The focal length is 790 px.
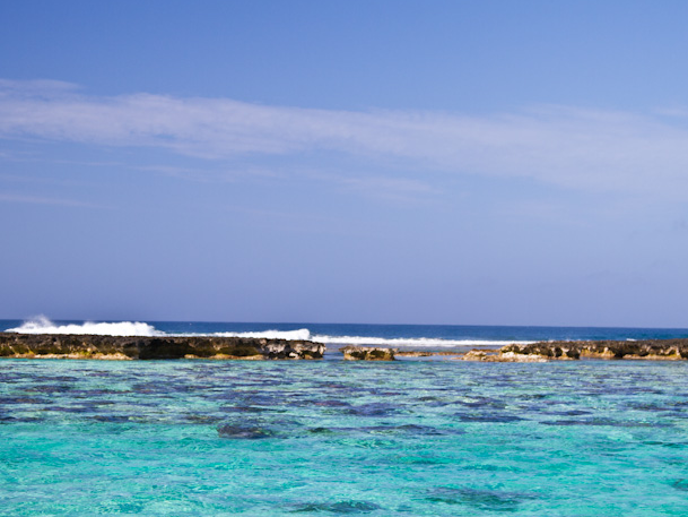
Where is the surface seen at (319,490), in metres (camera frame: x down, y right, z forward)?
(2.99, -0.32, 10.25)

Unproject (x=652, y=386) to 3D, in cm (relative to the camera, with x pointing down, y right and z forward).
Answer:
(452, 1091, 2823)

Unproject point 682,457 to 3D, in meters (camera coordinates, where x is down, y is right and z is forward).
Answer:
(3.26, 5.55, 13.07)

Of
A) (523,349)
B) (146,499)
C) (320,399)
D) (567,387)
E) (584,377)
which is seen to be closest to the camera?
(146,499)

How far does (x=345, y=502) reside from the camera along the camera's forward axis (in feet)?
31.6

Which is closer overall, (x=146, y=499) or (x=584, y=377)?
(x=146, y=499)

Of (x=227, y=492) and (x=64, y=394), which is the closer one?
(x=227, y=492)

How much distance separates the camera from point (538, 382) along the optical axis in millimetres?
29263

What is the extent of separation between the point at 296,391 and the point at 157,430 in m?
8.92

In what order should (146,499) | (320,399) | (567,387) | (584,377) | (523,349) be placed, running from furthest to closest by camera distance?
(523,349) > (584,377) > (567,387) > (320,399) > (146,499)

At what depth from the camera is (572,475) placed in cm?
1145

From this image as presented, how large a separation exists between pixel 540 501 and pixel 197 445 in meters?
6.11

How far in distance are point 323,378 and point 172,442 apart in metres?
16.3

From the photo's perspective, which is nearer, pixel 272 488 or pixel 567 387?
pixel 272 488

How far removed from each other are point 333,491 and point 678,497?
4.41 metres

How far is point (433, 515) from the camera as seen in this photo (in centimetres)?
910

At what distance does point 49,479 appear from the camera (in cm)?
1060

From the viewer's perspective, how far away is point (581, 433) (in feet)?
51.1

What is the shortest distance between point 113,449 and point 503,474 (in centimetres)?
623

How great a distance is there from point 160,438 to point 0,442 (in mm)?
2650

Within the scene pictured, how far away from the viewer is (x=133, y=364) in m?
35.7

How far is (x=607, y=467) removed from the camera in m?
12.1

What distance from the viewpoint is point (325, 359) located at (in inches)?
1809
